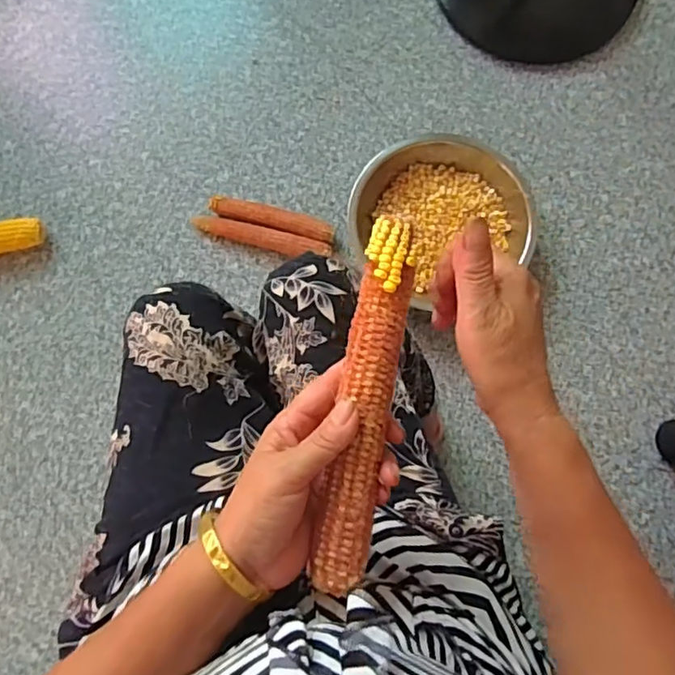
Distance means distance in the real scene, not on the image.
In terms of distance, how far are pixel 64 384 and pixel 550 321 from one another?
773 millimetres

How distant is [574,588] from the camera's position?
1.043 ft

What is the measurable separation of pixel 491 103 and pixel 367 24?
267 millimetres

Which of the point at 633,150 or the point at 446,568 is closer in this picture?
the point at 446,568

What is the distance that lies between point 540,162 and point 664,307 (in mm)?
308

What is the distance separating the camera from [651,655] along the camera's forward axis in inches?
12.22

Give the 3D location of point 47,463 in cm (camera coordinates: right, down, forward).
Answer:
(-44.2, 18.6, 87.8)

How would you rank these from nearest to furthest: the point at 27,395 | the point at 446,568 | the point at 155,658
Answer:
the point at 155,658
the point at 446,568
the point at 27,395

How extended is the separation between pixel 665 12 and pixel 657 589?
1.089 metres

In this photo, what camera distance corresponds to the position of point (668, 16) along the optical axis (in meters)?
1.017

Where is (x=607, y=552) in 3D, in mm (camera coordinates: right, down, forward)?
(140, 109, 314)

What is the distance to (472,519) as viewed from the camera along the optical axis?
17.83 inches

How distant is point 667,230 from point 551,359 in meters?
0.299

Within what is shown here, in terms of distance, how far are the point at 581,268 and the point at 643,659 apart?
0.732 metres

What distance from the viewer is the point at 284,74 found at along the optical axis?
989 millimetres

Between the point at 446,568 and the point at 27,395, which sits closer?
the point at 446,568

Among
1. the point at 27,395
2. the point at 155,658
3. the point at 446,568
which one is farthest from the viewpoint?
the point at 27,395

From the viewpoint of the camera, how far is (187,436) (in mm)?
500

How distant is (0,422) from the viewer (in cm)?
88.5

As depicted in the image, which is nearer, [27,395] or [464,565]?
[464,565]

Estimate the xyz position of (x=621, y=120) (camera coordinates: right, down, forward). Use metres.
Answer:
(0.488, -0.379, 0.982)

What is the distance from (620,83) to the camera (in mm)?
993

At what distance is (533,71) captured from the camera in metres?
0.995
